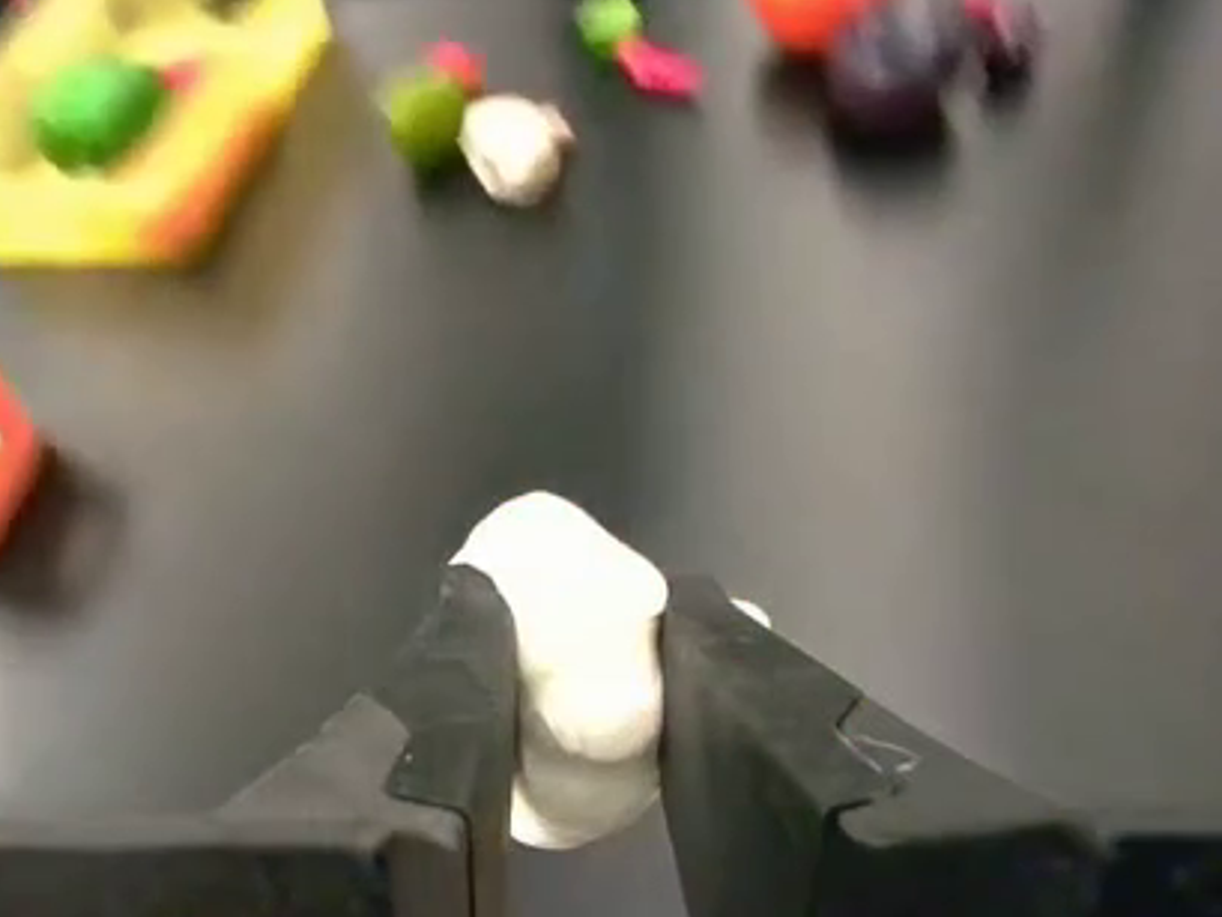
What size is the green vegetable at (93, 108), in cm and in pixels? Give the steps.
Real span ≈ 7.7 cm
Edges: (46, 156), (139, 63)
Span in the image = √((139 - 46)² + (156 - 63)²) = 132 px
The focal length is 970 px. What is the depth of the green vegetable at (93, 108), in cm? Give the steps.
Depth = focal length × real span / span in the image = 970 × 7.7 / 132 = 56.6 cm
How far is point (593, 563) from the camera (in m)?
0.10
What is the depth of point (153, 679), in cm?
39.6
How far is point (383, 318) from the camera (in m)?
0.49
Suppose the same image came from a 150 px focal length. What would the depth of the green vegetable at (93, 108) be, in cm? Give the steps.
Depth = focal length × real span / span in the image = 150 × 7.7 / 132 = 8.8 cm
